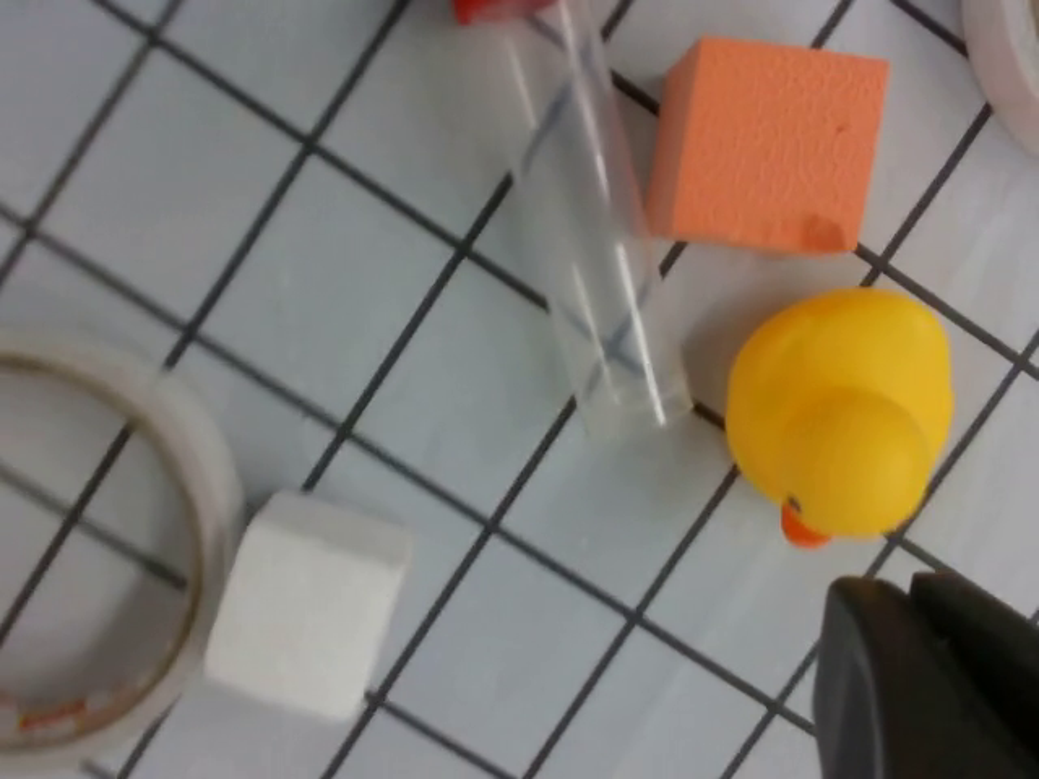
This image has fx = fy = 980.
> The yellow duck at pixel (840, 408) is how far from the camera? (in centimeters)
It's 18.1 cm away.
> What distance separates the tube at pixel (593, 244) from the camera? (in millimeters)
Around 221 mm.
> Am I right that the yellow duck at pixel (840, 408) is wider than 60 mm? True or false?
false
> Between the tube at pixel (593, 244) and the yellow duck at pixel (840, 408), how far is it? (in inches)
Best guess: 2.7 in.
